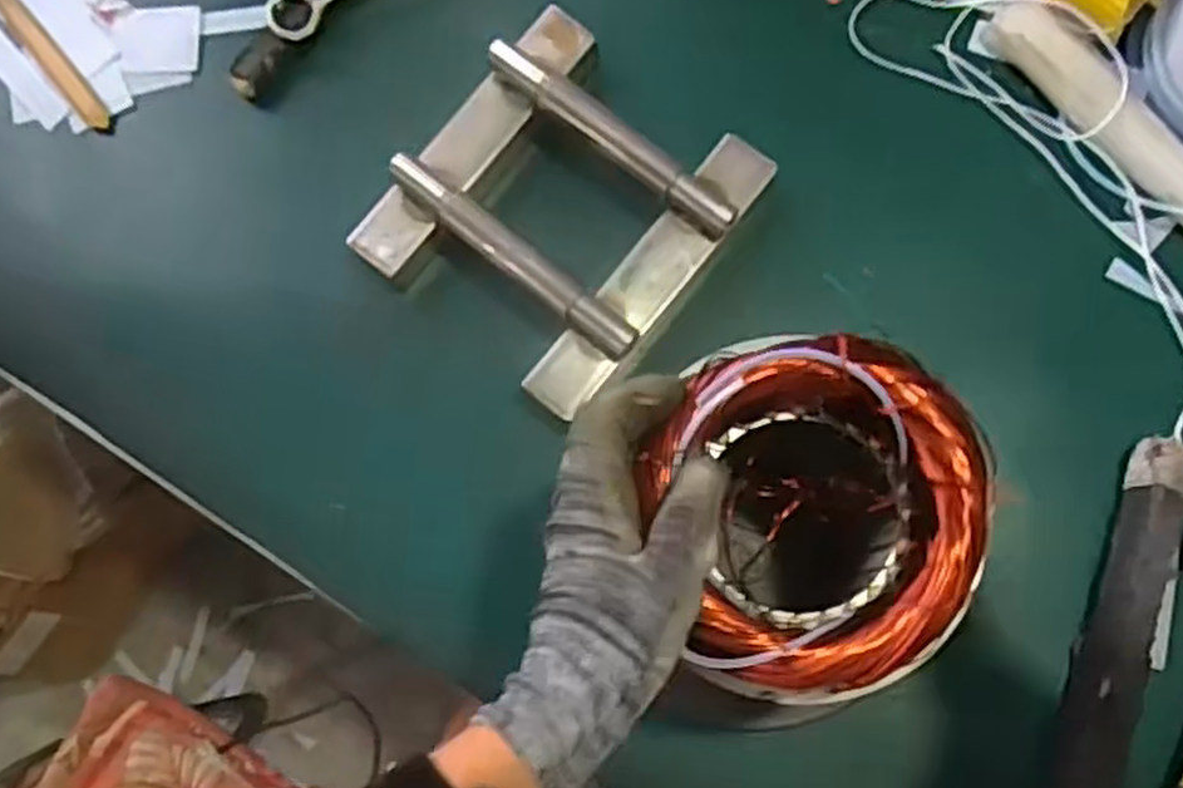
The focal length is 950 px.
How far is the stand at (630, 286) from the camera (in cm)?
56.7
